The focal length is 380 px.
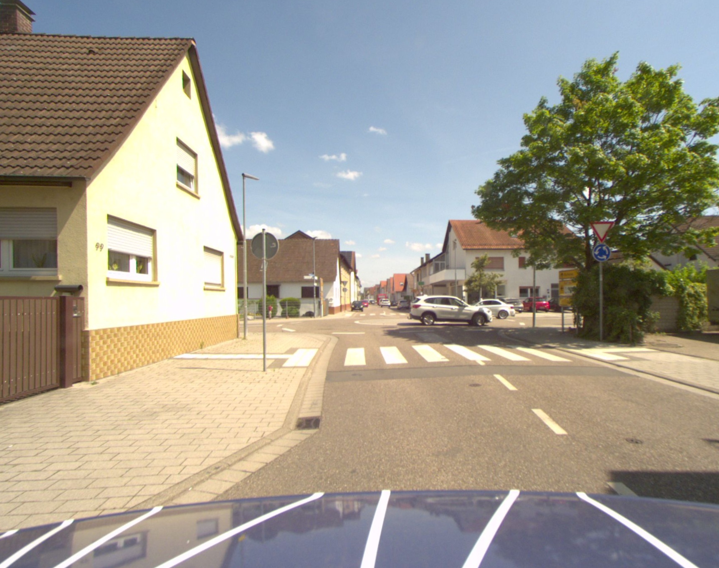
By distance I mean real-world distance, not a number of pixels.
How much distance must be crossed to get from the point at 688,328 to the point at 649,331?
1337mm

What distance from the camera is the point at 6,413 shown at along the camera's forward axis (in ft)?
19.3

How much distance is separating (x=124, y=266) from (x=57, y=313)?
221 cm

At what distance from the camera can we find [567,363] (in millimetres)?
9008

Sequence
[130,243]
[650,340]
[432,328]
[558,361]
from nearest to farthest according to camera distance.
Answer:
1. [130,243]
2. [558,361]
3. [650,340]
4. [432,328]

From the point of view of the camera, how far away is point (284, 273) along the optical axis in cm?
3968

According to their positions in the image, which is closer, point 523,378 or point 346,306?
point 523,378

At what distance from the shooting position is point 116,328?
8.11 metres

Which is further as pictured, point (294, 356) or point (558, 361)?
point (294, 356)

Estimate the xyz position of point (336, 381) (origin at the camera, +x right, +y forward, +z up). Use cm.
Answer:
(-45, 786, -204)

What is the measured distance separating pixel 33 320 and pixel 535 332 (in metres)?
16.5

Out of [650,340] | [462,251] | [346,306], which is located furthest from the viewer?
[346,306]

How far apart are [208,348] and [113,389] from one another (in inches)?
195

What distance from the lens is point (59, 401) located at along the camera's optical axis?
6.50m

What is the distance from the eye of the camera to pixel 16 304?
285 inches

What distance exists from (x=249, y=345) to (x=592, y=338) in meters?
12.1

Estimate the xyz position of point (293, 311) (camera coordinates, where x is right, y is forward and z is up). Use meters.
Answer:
(-5.09, 30.79, -2.27)

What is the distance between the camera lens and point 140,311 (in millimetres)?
8889

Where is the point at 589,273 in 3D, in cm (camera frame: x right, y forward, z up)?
(927, 1461, 41)

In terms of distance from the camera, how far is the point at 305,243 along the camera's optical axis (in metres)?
42.4

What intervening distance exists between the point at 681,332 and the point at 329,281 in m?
29.5

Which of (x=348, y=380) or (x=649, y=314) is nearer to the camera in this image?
(x=348, y=380)

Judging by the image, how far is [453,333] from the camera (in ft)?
54.1
